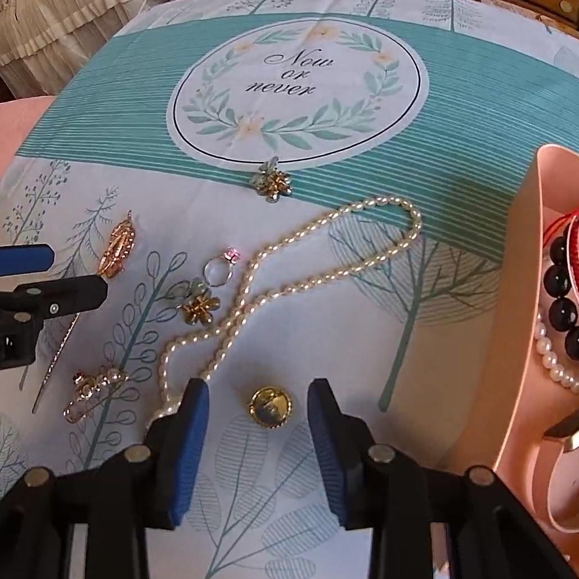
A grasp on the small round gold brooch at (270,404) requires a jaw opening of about 19 mm.
